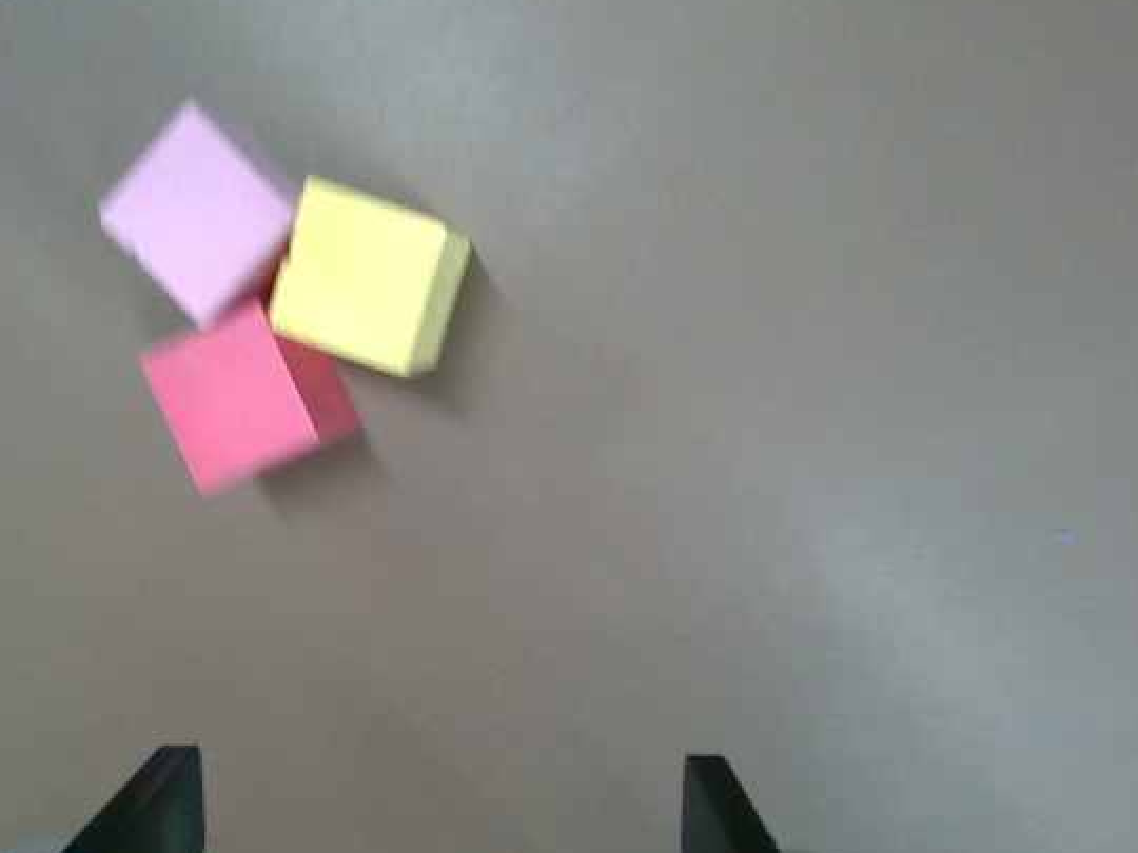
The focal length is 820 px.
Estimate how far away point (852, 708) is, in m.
0.400
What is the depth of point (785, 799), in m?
0.414
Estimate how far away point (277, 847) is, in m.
0.450
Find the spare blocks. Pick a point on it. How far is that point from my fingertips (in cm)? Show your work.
Where the fingertips would meet: pixel (444, 795), depth ≈ 16.4 cm
Spare blocks: pixel (296, 302), depth ≈ 32.4 cm
Forward = object depth - fingertip depth = 32.4 - 16.4 = 16.0 cm
Right of the fingertips ≈ -6.9 cm
Down from the fingertips ≈ -13.6 cm
Straight-line distance = √(forward² + right² + down²) = √(16.0² + (-6.9)² + (-13.6)²) = 22.1 cm
